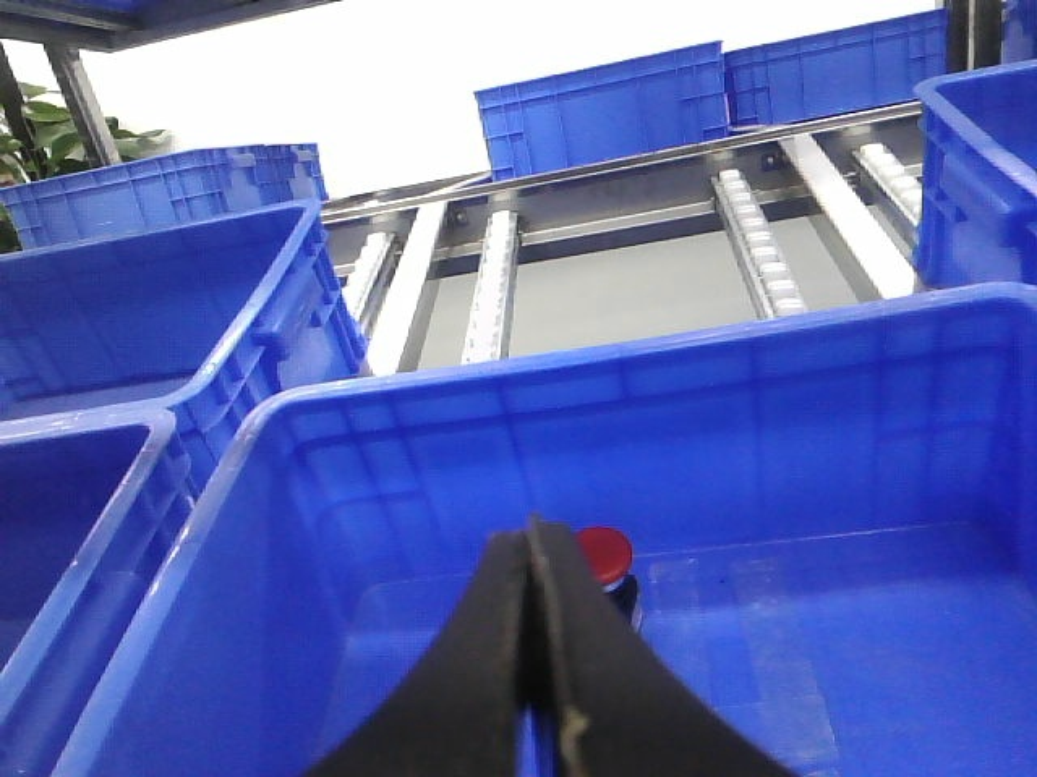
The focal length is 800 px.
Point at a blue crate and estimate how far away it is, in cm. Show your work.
Location: (660, 101)
Opposite edges: (484, 136), (722, 88)
Apparent size = sqrt((722 - 484)^2 + (136 - 88)^2) = 243 px
Real size ≈ 42.7 cm
Distance = focal length * real size / apparent size = 800 * 42.7 / 243 = 140.6 cm
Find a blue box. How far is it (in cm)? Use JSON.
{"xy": [854, 68], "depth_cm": 169.5}
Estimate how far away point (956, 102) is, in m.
0.679
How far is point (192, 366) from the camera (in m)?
0.857
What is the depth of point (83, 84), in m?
1.982
